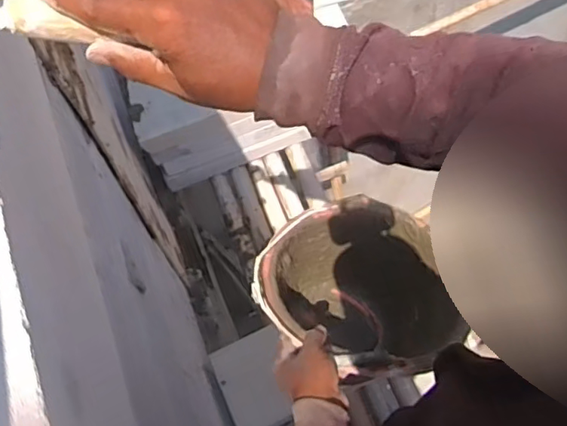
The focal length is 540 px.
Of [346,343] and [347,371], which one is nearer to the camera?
[347,371]

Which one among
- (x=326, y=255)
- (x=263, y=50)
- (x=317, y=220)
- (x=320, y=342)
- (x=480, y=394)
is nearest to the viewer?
(x=263, y=50)

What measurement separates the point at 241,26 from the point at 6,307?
20.7 centimetres

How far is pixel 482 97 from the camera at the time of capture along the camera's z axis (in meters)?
0.325

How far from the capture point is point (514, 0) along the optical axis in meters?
2.012

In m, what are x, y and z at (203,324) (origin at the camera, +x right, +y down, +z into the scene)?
(-0.211, 0.295, 1.437)

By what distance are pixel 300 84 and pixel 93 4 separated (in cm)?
12.7

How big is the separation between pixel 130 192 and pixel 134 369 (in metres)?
0.518

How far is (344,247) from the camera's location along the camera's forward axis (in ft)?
2.892

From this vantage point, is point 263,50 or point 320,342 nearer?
point 263,50

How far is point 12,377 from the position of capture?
286mm

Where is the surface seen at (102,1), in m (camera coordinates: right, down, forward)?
(-0.103, -0.120, 0.307)

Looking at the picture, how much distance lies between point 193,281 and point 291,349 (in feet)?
2.803

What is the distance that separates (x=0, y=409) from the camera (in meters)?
0.279

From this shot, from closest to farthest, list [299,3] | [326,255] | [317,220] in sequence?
[317,220], [326,255], [299,3]

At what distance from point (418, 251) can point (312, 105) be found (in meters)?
0.557

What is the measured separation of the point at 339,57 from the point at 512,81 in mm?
103

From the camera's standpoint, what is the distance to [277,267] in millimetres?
780

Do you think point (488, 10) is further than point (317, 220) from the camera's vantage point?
Yes

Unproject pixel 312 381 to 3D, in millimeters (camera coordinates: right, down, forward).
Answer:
(33, 189, 609)

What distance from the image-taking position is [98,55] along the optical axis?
34.0 centimetres

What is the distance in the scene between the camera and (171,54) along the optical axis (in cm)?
30.8

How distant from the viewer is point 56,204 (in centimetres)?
47.3
